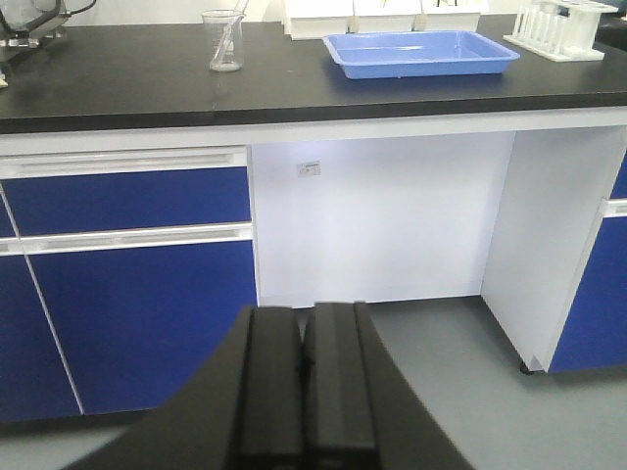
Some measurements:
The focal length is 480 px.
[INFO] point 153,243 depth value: 85.0 cm.
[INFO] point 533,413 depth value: 112.9 cm.
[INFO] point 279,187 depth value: 121.4 cm.
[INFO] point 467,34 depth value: 103.0 cm.
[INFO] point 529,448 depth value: 105.0 cm.
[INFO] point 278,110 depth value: 73.4 cm.
